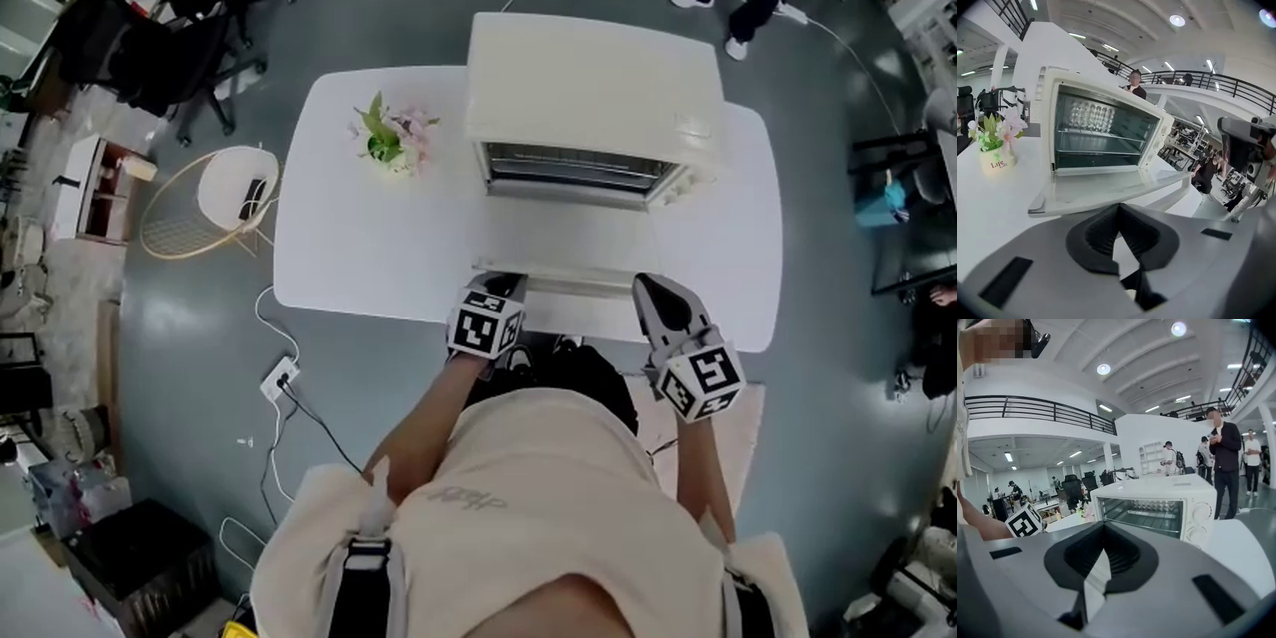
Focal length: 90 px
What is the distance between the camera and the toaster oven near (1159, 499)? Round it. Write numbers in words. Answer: Twenty-four centimetres.
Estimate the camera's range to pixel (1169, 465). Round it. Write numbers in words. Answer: Two hundred thirty-five centimetres.
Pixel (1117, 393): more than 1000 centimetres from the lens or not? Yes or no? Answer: No.
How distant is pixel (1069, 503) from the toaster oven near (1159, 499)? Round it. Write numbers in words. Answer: Two hundred eleven centimetres.
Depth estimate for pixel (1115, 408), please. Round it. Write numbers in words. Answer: Five hundred fourteen centimetres.
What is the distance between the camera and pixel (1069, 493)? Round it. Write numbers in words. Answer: One hundred ninety-nine centimetres.
